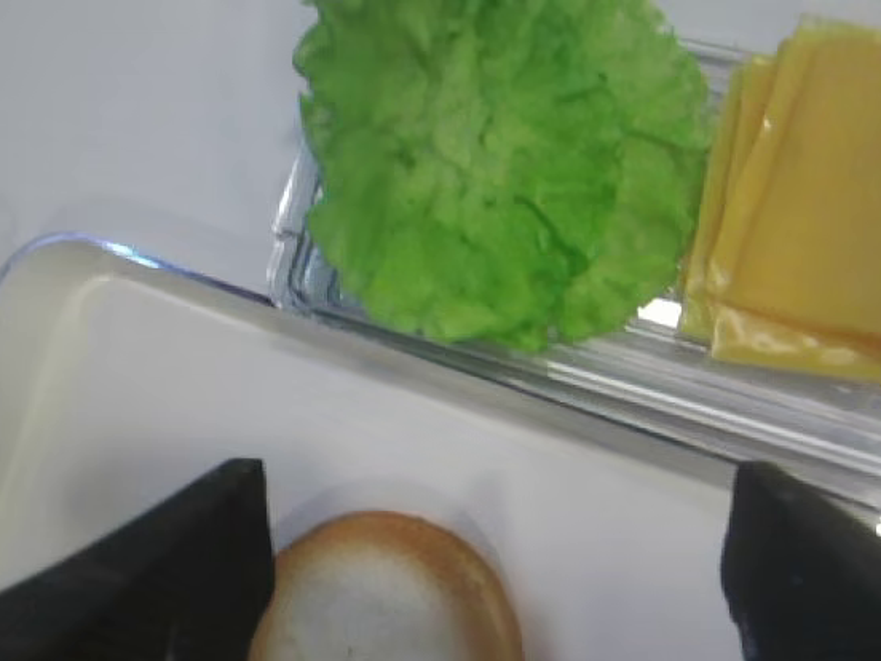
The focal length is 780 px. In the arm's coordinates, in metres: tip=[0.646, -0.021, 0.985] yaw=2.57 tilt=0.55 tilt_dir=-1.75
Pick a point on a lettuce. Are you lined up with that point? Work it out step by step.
Lettuce: pixel (508, 147)
Going straight down, the gripper lands at: (590, 486)
Gap right in the image ≈ -0.019 m
Gap up in the image ≈ 0.100 m
Image right, in the arm's axes = (cos(yaw), sin(yaw)) = (cos(2.57), sin(2.57)) = (-0.841, 0.541)
Image up, in the arm's axes = (-sin(yaw), cos(yaw)) = (-0.541, -0.841)
Move = gap right × image right + gap up × image up = -0.019 × (-0.841, 0.541) + 0.100 × (-0.541, -0.841) = (-0.038, -0.094) m
Target = tip + move = (0.646, -0.021) + (-0.038, -0.094) = (0.608, -0.115) m
Distance to move = √((-0.038)² + (-0.094)²) = 0.101 m
Lined up (within 0.02 m)? 0.101 ≥ 0.02, so no
